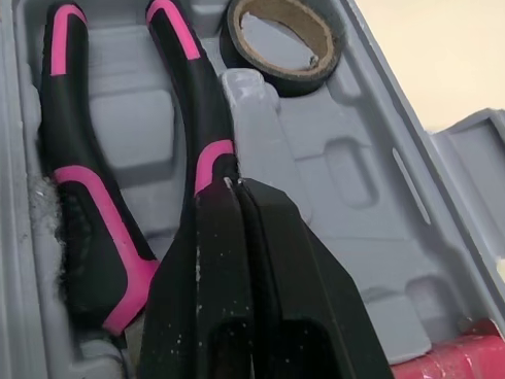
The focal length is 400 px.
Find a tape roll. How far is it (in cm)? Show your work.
Pixel: (284, 39)
Edge pixels: (226, 12), (333, 69)
Apparent size = sqrt((333 - 226)**2 + (69 - 12)**2) = 121 px
Physical size ~ 4.2 cm
Depth = focal length * physical size / apparent size = 400 * 4.2 / 121 = 13.9 cm
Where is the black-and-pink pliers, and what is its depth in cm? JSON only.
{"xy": [91, 217], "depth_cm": 9.8}
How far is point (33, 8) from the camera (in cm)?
12.7
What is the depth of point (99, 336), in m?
0.094
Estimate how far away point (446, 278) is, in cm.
11.7
